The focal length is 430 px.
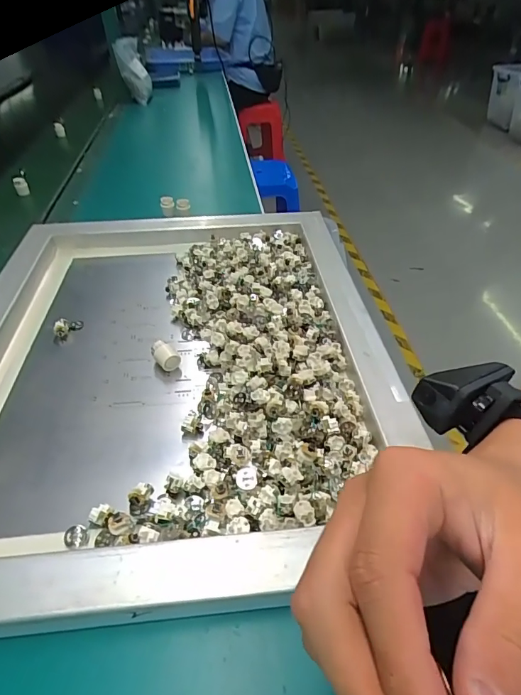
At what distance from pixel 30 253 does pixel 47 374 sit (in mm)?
284

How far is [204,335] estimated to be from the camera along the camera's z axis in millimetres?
453

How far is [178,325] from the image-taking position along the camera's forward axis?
0.488 m

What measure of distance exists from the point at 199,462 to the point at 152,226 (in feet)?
1.336

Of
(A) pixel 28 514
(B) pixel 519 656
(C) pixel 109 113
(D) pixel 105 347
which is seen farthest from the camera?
(C) pixel 109 113

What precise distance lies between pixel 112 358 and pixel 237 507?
21.8 cm

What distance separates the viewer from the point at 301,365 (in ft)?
1.348

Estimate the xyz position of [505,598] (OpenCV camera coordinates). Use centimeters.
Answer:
(7.3, 7.5, 13.0)

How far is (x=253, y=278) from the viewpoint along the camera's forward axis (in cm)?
50.3

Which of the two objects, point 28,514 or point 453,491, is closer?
point 453,491

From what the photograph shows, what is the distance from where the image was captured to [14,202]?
0.785m

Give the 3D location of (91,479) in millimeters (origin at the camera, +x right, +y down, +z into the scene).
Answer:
(-134, 104, 344)

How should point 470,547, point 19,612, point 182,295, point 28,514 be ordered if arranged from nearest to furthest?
1. point 470,547
2. point 19,612
3. point 28,514
4. point 182,295

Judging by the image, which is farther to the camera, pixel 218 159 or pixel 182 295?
pixel 218 159

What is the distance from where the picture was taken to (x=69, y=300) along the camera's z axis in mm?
499

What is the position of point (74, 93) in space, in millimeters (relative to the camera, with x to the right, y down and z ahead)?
(-621, -849, 1453)

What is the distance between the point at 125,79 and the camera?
1324 millimetres

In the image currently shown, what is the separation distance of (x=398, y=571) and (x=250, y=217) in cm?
56.3

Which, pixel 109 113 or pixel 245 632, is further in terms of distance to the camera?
pixel 109 113

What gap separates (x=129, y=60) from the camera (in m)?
1.305

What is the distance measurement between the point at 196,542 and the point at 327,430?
0.434 ft

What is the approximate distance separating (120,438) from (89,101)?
4.858ft

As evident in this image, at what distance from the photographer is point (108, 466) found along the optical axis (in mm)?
353
